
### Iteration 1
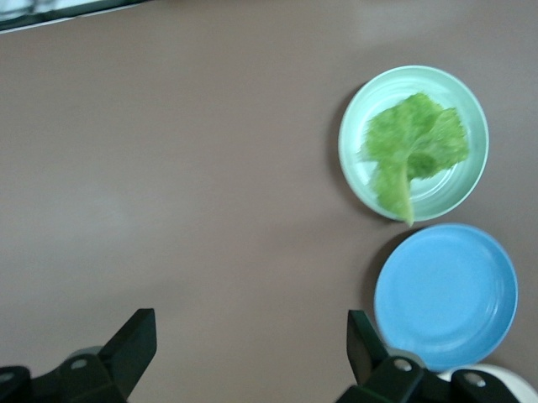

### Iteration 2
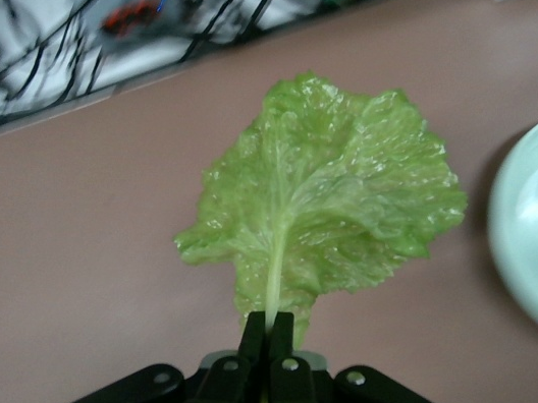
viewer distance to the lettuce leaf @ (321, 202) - 0.165m
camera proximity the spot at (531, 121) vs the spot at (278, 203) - The spot at (278, 203)
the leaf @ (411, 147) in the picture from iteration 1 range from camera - 0.420m
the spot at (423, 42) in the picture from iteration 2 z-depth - 0.350m
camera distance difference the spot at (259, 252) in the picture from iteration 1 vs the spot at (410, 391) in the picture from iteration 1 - 0.344m
